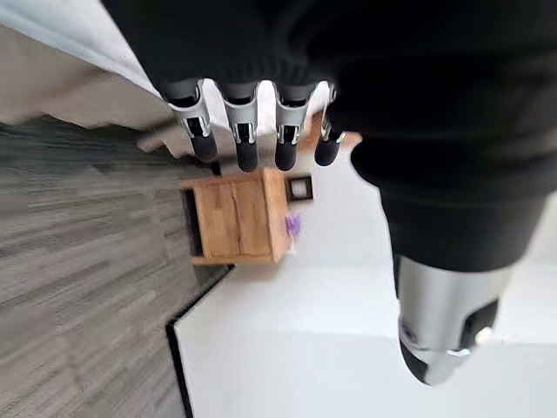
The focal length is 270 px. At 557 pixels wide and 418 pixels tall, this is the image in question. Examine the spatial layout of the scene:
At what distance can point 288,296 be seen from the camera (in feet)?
3.86

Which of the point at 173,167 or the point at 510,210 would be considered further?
the point at 173,167

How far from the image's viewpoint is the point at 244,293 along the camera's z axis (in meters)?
1.26

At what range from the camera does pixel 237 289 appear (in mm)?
1322

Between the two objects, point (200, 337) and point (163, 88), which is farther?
point (200, 337)

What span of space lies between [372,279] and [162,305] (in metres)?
0.89

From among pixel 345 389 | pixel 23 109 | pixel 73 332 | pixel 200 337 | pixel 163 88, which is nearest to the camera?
pixel 163 88

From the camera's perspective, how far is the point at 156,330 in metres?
1.01

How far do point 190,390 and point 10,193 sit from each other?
0.93 meters

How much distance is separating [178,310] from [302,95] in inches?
46.43

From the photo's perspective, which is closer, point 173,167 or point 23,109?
point 23,109

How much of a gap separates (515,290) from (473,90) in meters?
1.35

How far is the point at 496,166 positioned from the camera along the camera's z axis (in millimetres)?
61

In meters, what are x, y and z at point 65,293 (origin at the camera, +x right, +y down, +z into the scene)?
(-0.563, 0.179, 0.703)

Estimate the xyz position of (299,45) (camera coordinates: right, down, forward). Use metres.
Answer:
(0.004, -0.042, 0.064)

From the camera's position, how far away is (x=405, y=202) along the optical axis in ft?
0.26

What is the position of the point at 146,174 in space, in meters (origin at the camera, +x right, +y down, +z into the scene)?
(-0.506, -0.183, 1.003)

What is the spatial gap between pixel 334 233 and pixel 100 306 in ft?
3.43

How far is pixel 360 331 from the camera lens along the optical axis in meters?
0.88

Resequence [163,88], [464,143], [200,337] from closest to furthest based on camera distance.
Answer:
[464,143]
[163,88]
[200,337]

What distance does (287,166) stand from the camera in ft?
0.66

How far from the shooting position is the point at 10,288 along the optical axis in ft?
1.93
